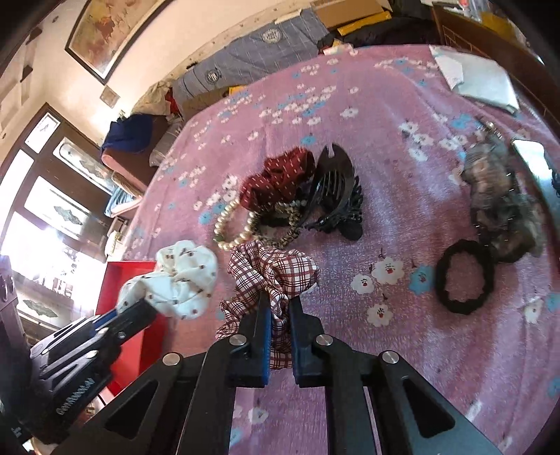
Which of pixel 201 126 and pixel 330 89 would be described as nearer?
pixel 330 89

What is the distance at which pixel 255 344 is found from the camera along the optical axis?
0.254 feet

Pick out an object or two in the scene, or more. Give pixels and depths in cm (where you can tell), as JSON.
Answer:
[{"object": "furry brown clip", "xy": [504, 203]}, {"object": "pink floral cloth", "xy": [403, 210], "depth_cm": 16.6}, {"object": "leopard-print tie", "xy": [277, 231]}, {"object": "dark red dotted scrunchie", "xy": [280, 175], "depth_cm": 19.9}, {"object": "black hair tie", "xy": [465, 277]}, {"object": "white scrunchie", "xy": [179, 280]}]

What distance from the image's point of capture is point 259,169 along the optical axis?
0.287m

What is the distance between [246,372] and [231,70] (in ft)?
5.699

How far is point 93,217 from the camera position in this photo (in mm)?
2507

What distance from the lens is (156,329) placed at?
0.232 m

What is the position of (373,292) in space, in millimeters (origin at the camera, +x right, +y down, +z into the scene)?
(76, 40, 153)

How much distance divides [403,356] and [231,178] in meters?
0.306

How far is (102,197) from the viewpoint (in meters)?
2.612

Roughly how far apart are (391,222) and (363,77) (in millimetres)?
301

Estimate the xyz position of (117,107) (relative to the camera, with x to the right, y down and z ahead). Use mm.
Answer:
(-2058, -1730, 1790)

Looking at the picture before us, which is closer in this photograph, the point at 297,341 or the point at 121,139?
the point at 297,341

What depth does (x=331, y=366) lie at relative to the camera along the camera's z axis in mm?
64

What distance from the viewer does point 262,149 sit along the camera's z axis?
30.5 centimetres

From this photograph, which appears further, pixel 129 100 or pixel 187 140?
pixel 129 100

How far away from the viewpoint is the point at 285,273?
0.113 meters

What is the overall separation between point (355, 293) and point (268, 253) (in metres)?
0.082
